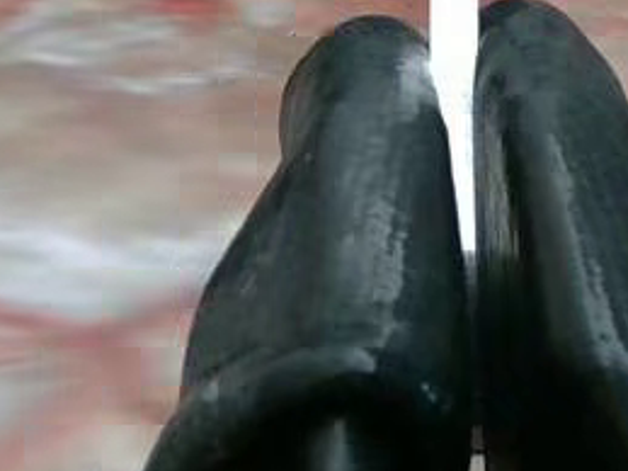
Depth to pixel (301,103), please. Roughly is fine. 3 inches.
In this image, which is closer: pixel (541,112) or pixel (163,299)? Pixel (541,112).
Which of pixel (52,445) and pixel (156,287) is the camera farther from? Pixel (156,287).
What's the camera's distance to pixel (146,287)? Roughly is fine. 13 inches.
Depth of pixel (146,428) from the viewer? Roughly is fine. 11 inches.
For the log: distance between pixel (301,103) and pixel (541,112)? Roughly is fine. 1 inch.
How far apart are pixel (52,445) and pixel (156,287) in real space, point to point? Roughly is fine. 3 inches.
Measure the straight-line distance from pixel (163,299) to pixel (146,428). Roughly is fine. 2 inches.
